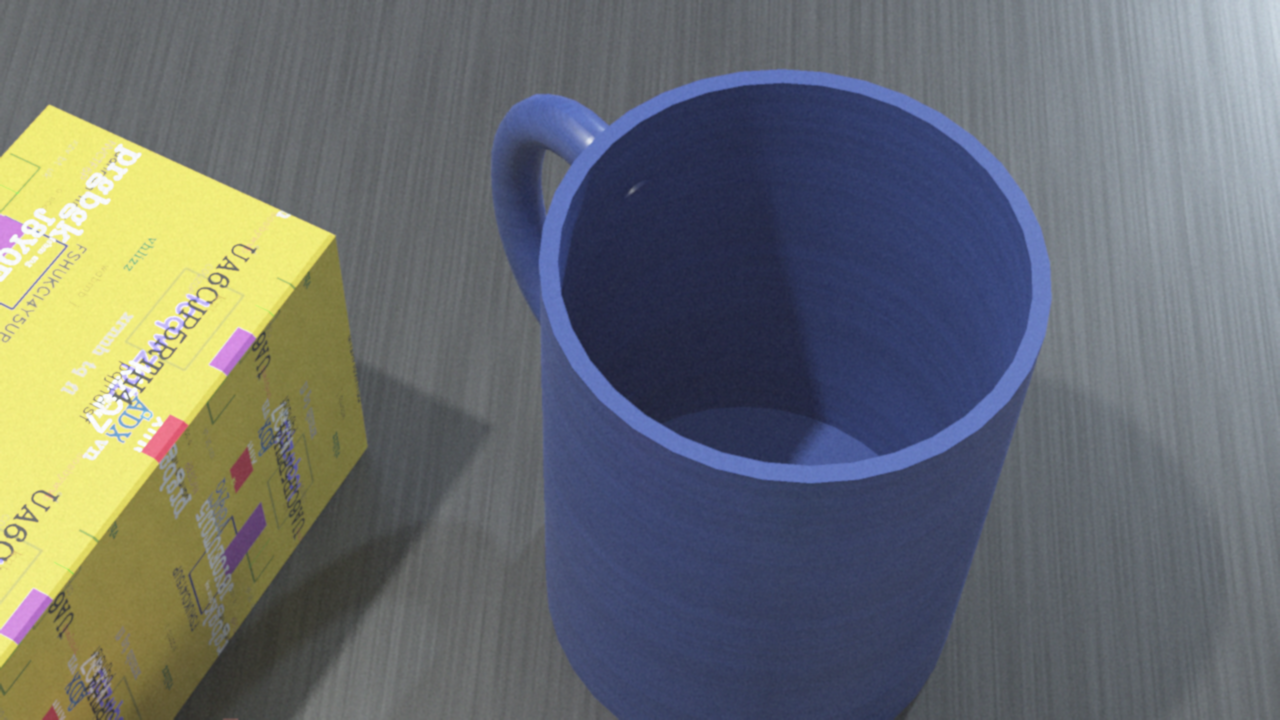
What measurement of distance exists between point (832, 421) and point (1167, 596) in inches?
3.01

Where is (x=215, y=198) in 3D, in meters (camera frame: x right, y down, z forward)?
(-0.077, -0.029, 0.386)

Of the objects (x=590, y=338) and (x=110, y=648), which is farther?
(x=590, y=338)

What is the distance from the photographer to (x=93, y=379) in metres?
0.364

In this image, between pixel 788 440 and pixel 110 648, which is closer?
pixel 110 648

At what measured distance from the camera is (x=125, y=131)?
1.608ft

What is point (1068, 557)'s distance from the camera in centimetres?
43.4

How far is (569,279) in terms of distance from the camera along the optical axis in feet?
1.192

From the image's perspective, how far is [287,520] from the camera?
0.419 m

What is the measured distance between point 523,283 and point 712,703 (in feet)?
0.310

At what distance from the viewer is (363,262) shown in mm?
471

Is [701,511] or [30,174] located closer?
[701,511]

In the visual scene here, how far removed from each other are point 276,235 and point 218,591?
71 millimetres

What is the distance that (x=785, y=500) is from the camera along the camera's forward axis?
1.060 ft

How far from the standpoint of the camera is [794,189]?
0.386m

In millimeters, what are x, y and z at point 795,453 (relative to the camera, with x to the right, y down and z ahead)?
(32, 19, 441)

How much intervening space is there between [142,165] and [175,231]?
0.056ft
